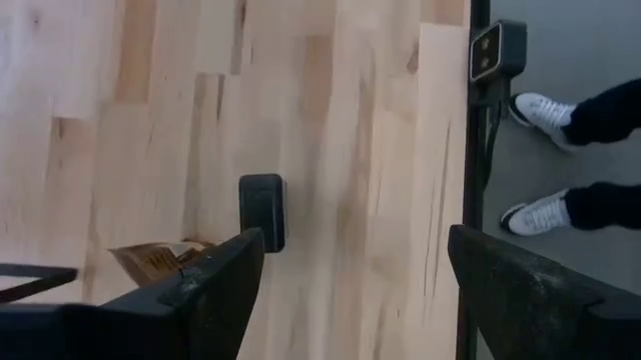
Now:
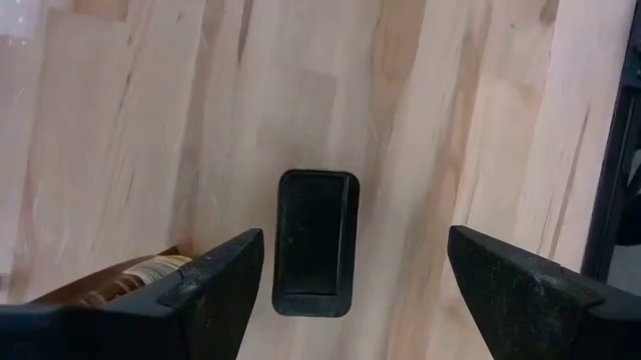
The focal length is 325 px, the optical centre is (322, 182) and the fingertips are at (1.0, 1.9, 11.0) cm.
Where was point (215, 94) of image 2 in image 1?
[205, 141]
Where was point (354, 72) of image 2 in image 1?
[291, 117]
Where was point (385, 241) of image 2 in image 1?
[324, 223]
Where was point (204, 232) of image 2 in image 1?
[205, 228]
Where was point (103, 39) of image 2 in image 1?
[133, 114]
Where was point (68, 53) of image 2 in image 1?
[113, 126]
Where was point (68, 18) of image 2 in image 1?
[113, 106]
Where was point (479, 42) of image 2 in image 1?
[370, 88]
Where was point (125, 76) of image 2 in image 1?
[148, 137]
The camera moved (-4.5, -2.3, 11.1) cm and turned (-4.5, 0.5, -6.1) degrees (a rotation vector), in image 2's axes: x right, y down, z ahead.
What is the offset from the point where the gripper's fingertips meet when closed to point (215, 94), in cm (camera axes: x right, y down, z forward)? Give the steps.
Match in image 1: (205, 141)
Lens distortion: small
Without the rotation = (205, 141) rotated by (4.5, -0.5, 6.1) degrees = (207, 102)
Parallax in x = 207 − 215 = -8 px, too small to triangulate
Depth by eye ≈ 19.8 cm
Right of the camera = (x − centre x) × depth / focal length = (215 − 322) × 19.8 / 325 = -6.5 cm
Down from the camera = (y − centre y) × depth / focal length = (94 − 182) × 19.8 / 325 = -5.4 cm
Offset = (right, down, depth) − fingertips = (-6.5, -5.4, 19.8) − (1.0, 1.9, 11.0) = (-7.5, -7.3, 8.8) cm
Between the fingers? no
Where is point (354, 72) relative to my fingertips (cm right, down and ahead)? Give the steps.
Match in image 1: (291, 117)
Lens distortion: small
Without the rotation = (291, 117) rotated by (4.5, -0.5, 6.1) degrees = (296, 87)
Parallax in x = 296 − 354 = -58 px
Pixels from centre = 296 − 322 = -26 px
Depth = (focal length × move right − pixels from centre × move ahead) / parallax = (325 × (-4.5) − (-26) × 11.1) / (-58) = (-1462.5 − (-288.6)) / (-58) = -1173.9 / (-58) = 20.2 cm
Right of the camera = (x − centre x) × depth / focal length = (354 − 322) × 20.2 / 325 = 2.0 cm
Down from the camera = (y − centre y) × depth / focal length = (72 − 182) × 20.2 / 325 = -6.8 cm
Offset = (right, down, depth) − fingertips = (2.0, -6.8, 20.2) − (1.0, 1.9, 11.0) = (1.0, -8.7, 9.2) cm
Between the fingers? no
